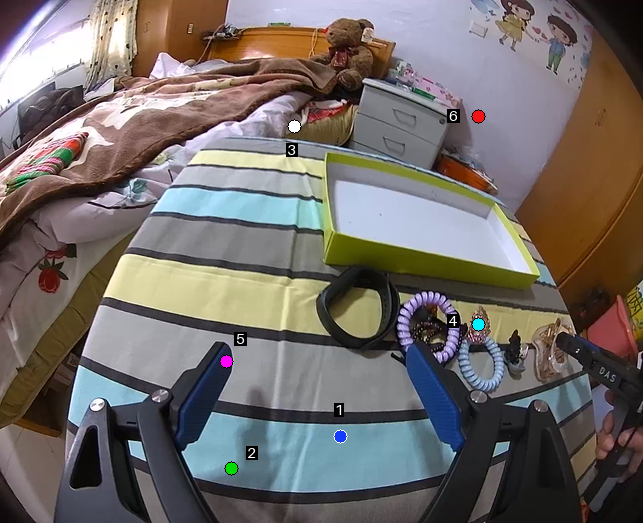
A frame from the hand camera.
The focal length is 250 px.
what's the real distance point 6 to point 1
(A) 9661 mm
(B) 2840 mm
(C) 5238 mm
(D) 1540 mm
D
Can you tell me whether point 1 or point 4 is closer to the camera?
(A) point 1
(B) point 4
A
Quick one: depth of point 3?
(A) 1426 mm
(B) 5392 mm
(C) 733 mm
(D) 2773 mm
C
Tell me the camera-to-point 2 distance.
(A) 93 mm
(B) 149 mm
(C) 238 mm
A
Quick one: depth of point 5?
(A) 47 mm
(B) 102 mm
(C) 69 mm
B
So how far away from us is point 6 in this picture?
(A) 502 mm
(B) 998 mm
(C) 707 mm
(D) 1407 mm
B
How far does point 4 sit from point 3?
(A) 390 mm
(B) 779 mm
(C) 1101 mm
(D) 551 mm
B
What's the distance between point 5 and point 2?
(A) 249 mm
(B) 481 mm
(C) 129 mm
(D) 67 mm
D
